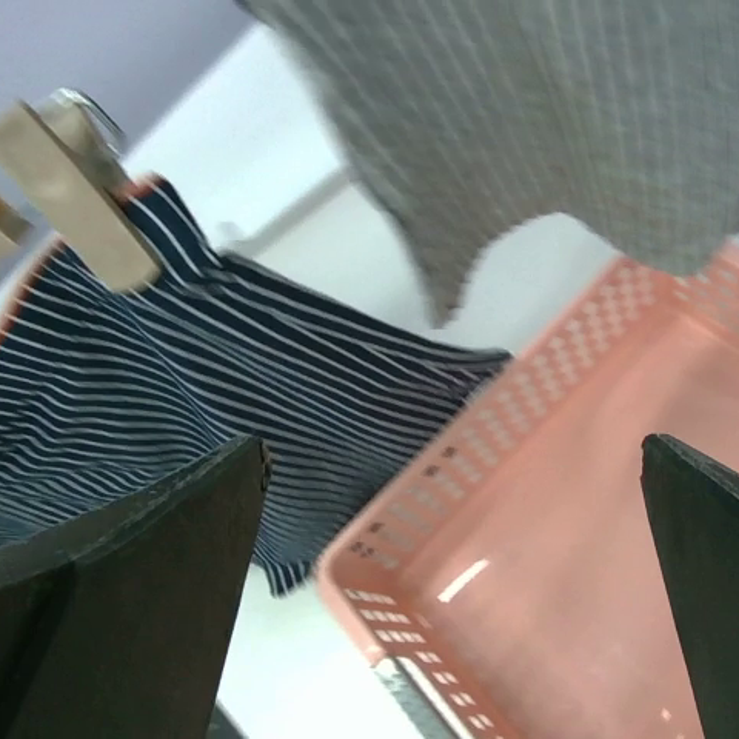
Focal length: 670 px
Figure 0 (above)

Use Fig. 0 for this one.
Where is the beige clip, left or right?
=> Left
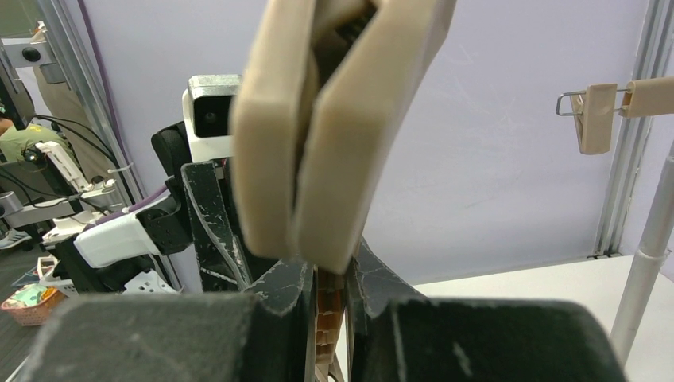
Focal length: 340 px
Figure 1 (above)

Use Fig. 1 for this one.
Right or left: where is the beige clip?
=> Right
